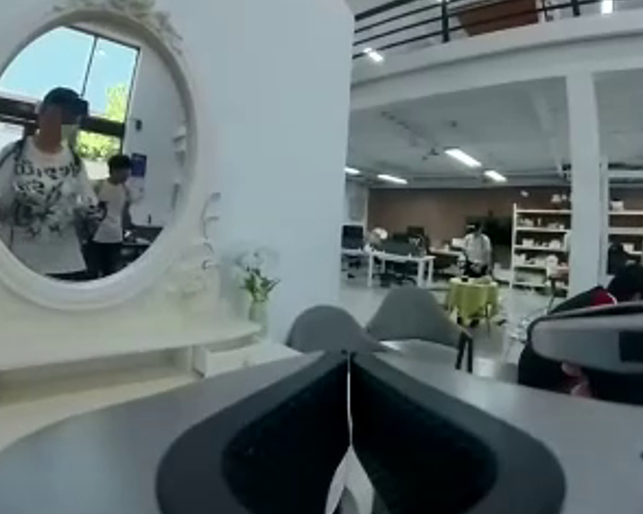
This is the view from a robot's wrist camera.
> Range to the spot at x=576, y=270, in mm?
2161 mm
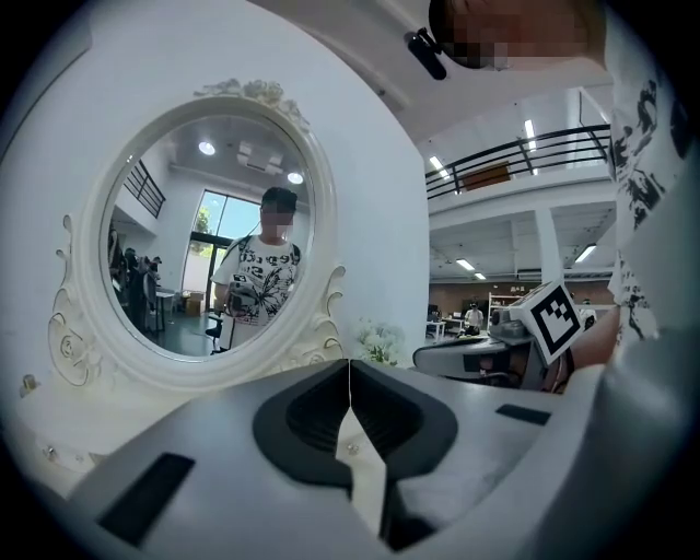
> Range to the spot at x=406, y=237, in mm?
669 mm
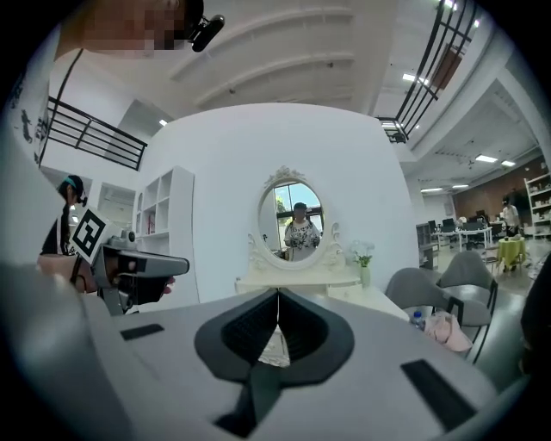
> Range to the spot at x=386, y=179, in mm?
751 mm
